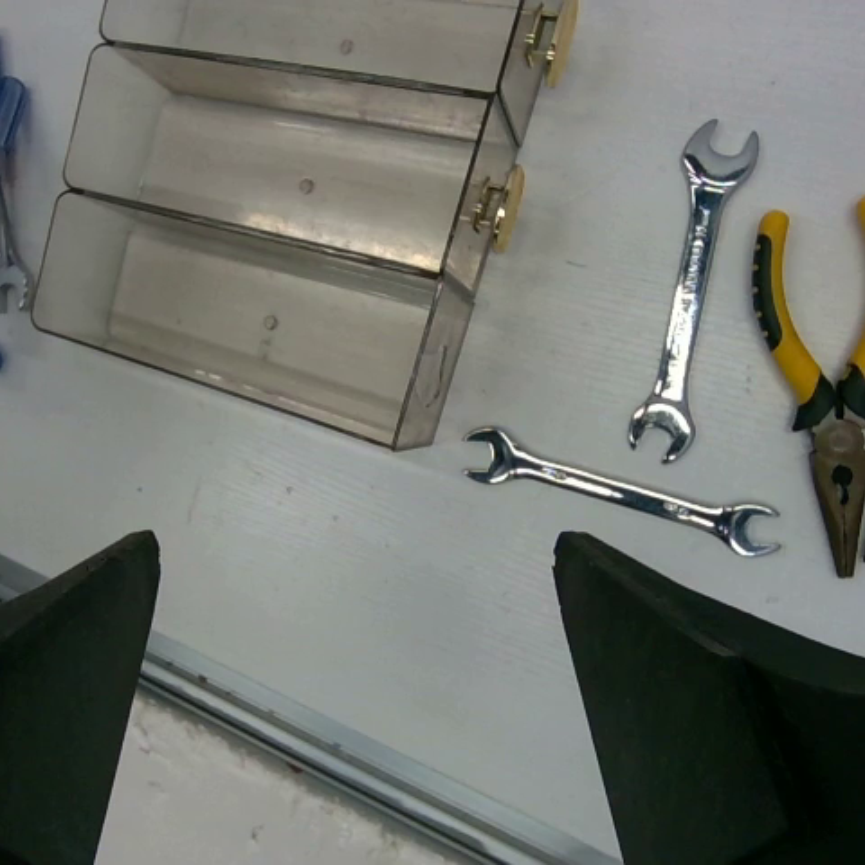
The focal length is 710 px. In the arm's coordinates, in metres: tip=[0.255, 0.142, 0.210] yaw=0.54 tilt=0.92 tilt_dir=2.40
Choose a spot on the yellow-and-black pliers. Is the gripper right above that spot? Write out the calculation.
Yellow-and-black pliers: at (835, 413)
Going straight down, the gripper lands at: (514, 492)
Offset right in the image ~ 0.138 m
Offset up in the image ~ 0.035 m
Image right, in the arm's axes = (cos(yaw), sin(yaw)) = (cos(0.54), sin(0.54)) = (0.858, 0.514)
Image up, in the arm's axes = (-sin(yaw), cos(yaw)) = (-0.514, 0.858)
Move = offset right * image right + offset up * image up = 0.138 * (0.858, 0.514) + 0.035 * (-0.514, 0.858) = (0.100, 0.101) m
Goal = tip + move = (0.255, 0.142) + (0.100, 0.101) = (0.355, 0.243) m
Length of the move = sqrt(0.100**2 + 0.101**2) = 0.142 m
Lined up (within 0.02 m)? 0.142 >= 0.02, so no
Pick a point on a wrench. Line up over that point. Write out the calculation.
Wrench: at (716, 172)
Going straight down, the gripper lands at: (514, 492)
Offset right in the image ~ 0.095 m
Offset up in the image ~ 0.147 m
Image right, in the arm's axes = (cos(yaw), sin(yaw)) = (cos(0.54), sin(0.54)) = (0.858, 0.514)
Image up, in the arm's axes = (-sin(yaw), cos(yaw)) = (-0.514, 0.858)
Move = offset right * image right + offset up * image up = 0.095 * (0.858, 0.514) + 0.147 * (-0.514, 0.858) = (0.006, 0.175) m
Goal = tip + move = (0.255, 0.142) + (0.006, 0.175) = (0.261, 0.317) m
Length of the move = sqrt(0.006**2 + 0.175**2) = 0.175 m
Lined up before the move (within 0.02 m)? 0.175 >= 0.02, so no
